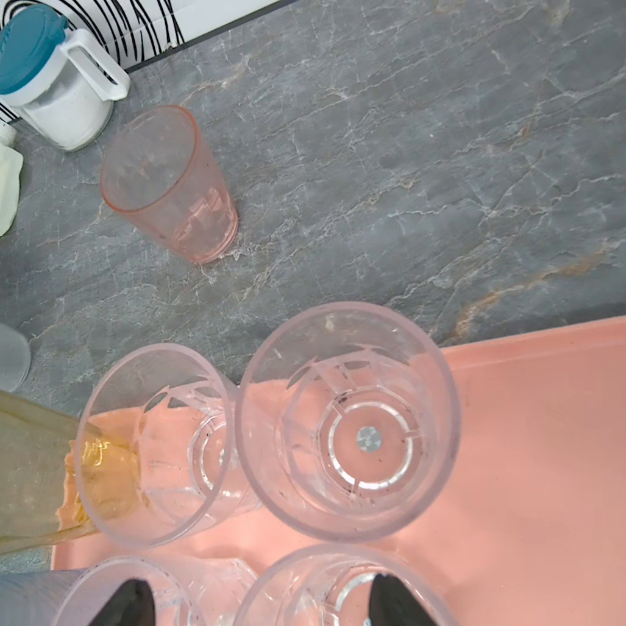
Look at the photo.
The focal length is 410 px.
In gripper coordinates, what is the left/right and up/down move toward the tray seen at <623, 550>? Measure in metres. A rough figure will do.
Aligning the claw with the tray seen at <623, 550> in the gripper's own frame takes 0.16 metres right and 0.06 metres down.
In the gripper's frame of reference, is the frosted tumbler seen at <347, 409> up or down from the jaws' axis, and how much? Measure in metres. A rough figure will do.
In the tool frame, the vertical correction needed to align with the frosted tumbler seen at <347, 409> is 0.04 metres down.
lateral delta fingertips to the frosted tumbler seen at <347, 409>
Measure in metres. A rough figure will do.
The left/right gap between the gripper fingers and the frosted tumbler seen at <347, 409> measures 0.05 metres right.
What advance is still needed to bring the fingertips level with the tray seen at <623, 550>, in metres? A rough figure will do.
To be level with the tray seen at <623, 550>, the gripper must still advance 0.06 metres.
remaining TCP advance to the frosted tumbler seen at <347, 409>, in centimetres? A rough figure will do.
Projected onto the approach axis, the distance from the fingertips to the frosted tumbler seen at <347, 409> comes to 14 centimetres.
